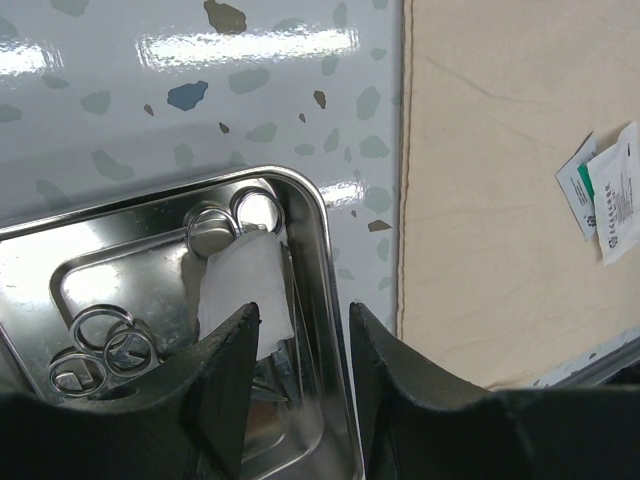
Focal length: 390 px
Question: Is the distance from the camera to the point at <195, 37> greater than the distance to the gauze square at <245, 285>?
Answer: No

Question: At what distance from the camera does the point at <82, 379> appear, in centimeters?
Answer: About 20.0 centimeters.

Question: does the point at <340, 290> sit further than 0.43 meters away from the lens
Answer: No

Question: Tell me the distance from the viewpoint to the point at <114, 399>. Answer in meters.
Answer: Looks like 0.064 meters.

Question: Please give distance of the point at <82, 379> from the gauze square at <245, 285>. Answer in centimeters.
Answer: Around 9.8 centimeters.

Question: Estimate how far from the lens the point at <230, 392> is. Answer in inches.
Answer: Roughly 3.7 inches from the viewpoint.

